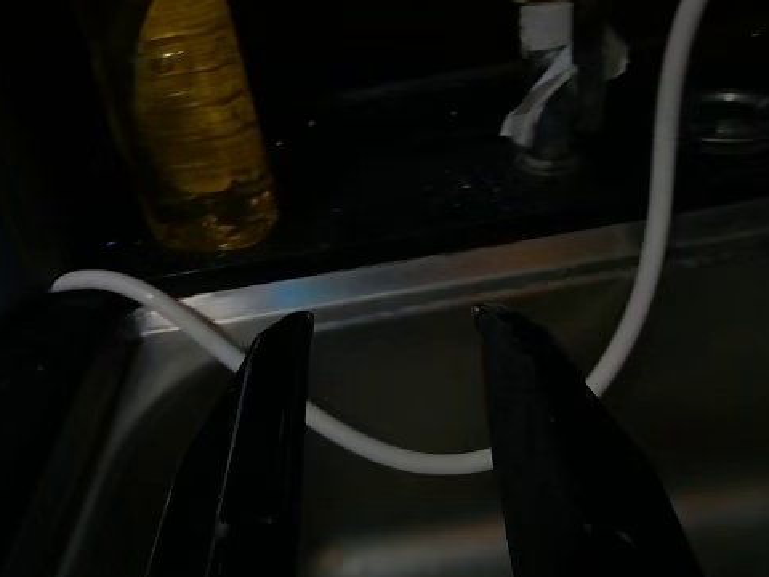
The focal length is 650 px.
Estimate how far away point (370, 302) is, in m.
0.347
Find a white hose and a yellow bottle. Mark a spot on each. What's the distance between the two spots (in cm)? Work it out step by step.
White hose: at (619, 350), depth: about 33.5 cm
Yellow bottle: at (191, 137), depth: about 35.5 cm
Difference across the image: about 25.3 cm
Depth difference = 35.5 - 33.5 = 2.0 cm
Distance = sqrt(difference across the image^2 + depth difference^2) = sqrt(25.3^2 + 2.0^2) = 25.4 cm
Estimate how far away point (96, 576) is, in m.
0.254
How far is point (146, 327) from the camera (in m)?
0.348
